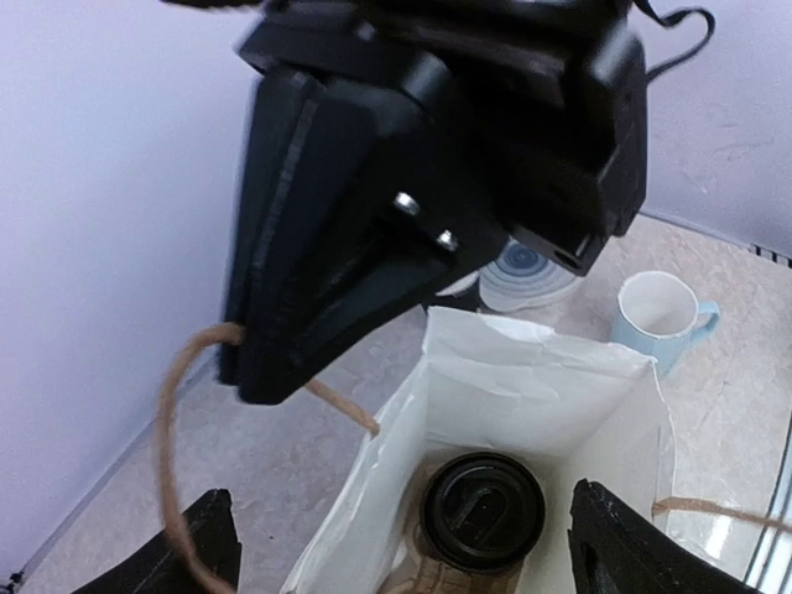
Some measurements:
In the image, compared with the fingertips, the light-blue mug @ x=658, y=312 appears higher.
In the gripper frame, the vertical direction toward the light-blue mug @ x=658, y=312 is down.
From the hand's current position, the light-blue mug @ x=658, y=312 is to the right.
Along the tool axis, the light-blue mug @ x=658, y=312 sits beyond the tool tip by 10.7 inches.
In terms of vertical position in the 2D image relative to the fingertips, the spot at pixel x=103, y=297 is further up.
